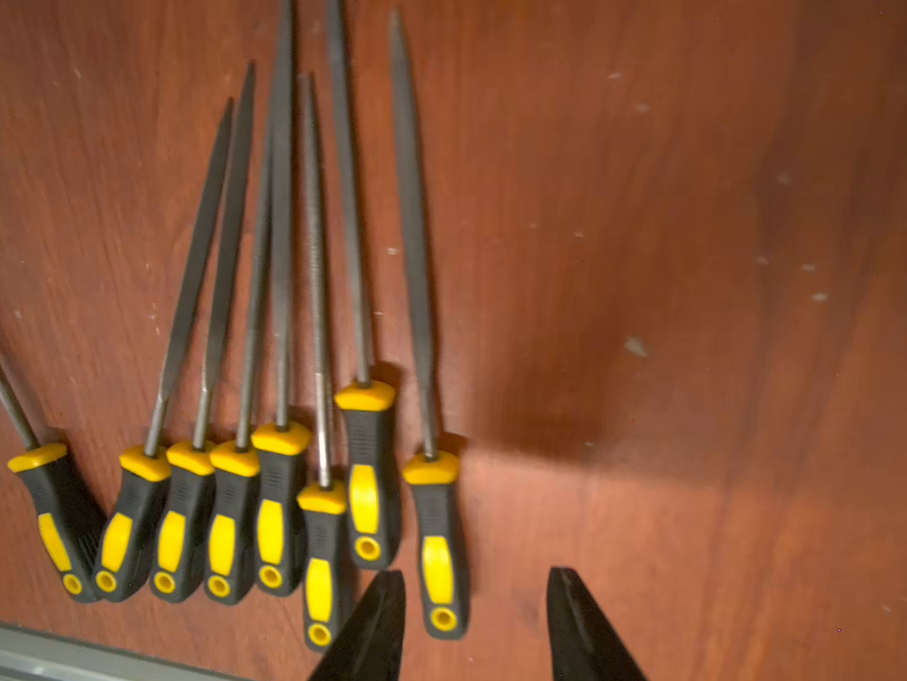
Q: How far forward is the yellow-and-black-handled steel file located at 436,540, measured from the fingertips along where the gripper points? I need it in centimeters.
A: 3.2 centimeters
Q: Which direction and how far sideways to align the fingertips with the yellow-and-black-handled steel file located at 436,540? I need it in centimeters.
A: Left 1.5 centimeters
